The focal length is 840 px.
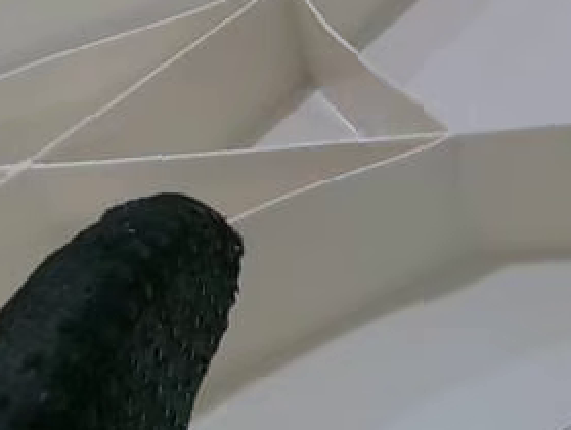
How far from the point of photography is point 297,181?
192 millimetres

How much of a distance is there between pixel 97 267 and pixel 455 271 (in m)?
0.12

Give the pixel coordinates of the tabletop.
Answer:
[545,68]

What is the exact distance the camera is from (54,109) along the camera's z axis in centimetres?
25.3

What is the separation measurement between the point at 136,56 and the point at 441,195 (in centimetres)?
11.4

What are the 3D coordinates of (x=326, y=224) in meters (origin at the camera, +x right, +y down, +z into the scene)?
(0.009, 0.002, 0.179)

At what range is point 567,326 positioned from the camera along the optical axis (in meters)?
0.17

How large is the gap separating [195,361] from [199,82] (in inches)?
6.39

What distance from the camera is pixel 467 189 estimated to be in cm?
18.4

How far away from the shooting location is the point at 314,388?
176mm

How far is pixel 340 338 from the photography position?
184 mm

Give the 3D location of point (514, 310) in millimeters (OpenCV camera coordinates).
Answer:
(49, 21, 178)

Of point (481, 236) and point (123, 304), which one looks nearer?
point (123, 304)

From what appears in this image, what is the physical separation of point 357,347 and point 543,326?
4.0 cm

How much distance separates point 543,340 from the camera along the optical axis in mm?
170

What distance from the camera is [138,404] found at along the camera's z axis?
0.08m

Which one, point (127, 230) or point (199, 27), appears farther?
point (199, 27)
